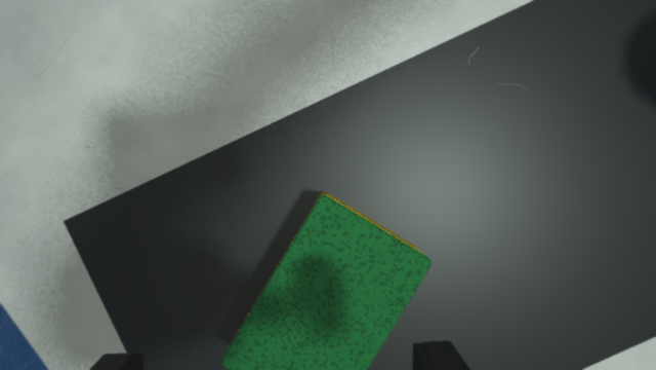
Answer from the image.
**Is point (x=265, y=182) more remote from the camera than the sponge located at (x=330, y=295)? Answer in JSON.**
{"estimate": true}

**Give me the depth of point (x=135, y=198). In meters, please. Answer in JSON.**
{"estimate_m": 0.236}

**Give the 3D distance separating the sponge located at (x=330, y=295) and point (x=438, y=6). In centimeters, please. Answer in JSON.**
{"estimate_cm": 17.6}

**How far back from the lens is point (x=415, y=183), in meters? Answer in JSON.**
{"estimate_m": 0.235}

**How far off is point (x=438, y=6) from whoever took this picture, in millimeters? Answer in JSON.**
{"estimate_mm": 232}

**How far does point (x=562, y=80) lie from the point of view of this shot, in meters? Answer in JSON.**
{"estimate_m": 0.232}

